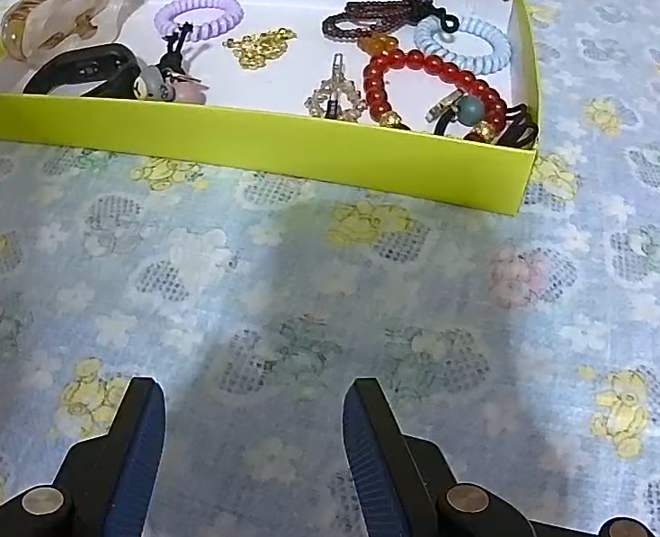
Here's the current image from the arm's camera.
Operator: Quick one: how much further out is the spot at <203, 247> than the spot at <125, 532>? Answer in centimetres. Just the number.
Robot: 12.5
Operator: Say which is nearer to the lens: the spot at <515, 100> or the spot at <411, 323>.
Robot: spot at <411, 323>
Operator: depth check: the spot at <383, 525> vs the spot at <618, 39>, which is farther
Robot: spot at <618, 39>
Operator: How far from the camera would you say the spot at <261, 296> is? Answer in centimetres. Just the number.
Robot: 18.7
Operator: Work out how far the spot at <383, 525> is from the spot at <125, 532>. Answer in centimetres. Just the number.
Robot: 4.1
